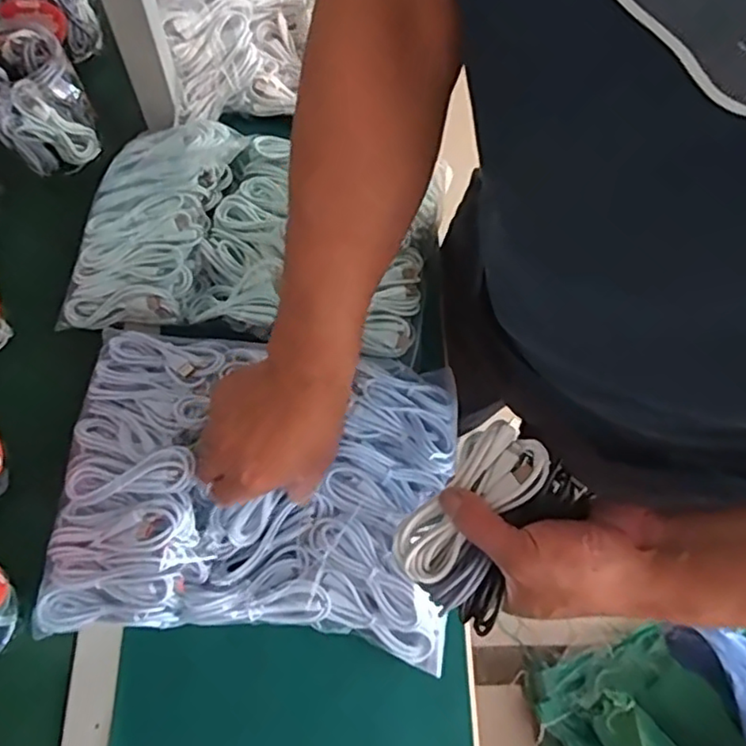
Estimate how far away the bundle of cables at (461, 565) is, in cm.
40.3
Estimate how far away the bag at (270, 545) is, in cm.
55.4
